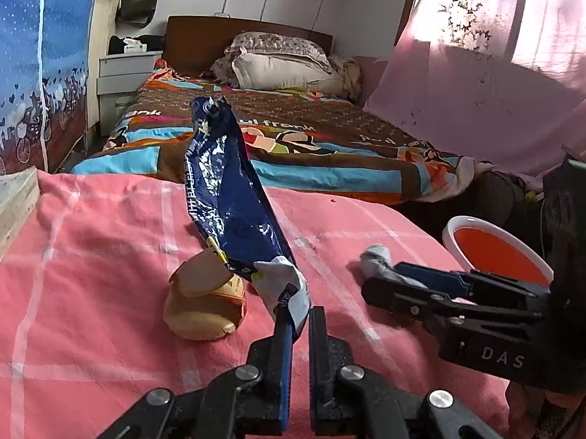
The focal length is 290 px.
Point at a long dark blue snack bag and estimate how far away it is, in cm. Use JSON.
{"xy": [230, 209], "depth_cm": 13.5}
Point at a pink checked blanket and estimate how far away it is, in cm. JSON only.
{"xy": [93, 312], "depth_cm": 13.4}
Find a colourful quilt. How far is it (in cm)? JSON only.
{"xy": [377, 165], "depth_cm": 68.7}
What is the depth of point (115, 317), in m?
0.14
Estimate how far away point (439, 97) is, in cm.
124.4
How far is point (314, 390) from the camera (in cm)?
7.4
